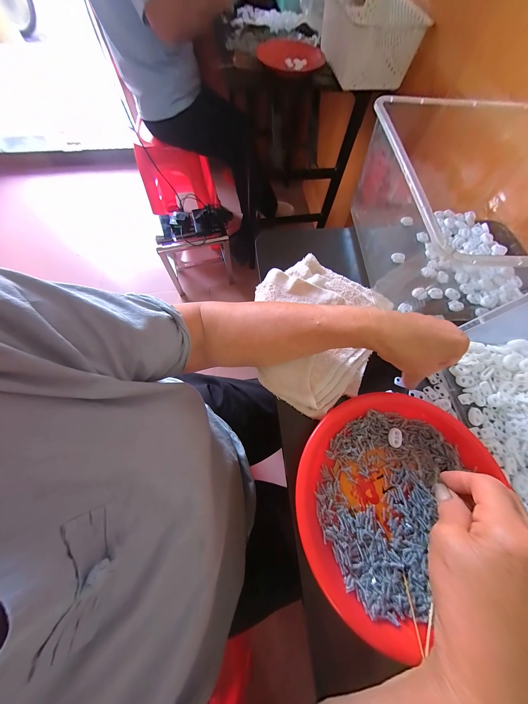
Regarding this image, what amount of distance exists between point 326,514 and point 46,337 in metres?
0.297

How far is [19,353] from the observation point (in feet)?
0.437

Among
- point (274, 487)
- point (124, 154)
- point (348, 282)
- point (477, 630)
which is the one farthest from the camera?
point (124, 154)

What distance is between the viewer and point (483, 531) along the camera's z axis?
153mm

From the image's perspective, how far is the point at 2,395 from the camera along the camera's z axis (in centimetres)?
13.1

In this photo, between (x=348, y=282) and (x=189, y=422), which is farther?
(x=348, y=282)

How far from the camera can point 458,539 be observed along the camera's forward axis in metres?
0.158

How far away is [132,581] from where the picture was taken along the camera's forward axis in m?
0.159

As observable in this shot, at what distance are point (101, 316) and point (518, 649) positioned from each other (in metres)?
0.346

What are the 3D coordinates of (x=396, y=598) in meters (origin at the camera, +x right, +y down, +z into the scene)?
(0.127, 0.236, 0.213)

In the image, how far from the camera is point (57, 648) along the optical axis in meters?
0.123

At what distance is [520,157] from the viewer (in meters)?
1.055

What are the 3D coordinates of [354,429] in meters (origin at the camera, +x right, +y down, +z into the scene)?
(0.112, 0.095, 0.274)

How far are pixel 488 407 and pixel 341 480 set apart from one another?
214 millimetres

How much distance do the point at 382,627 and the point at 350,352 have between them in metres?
0.269

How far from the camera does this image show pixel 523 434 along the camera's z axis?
0.264m

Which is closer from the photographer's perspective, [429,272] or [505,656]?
[505,656]

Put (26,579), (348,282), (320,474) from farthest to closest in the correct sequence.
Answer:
(348,282), (320,474), (26,579)

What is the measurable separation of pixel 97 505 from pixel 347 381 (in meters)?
0.272

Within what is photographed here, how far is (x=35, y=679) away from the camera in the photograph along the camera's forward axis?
11.4 cm

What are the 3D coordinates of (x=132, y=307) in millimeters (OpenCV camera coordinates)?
(-129, -44, 218)

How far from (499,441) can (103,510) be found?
41.4cm

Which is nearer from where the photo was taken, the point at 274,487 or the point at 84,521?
the point at 84,521
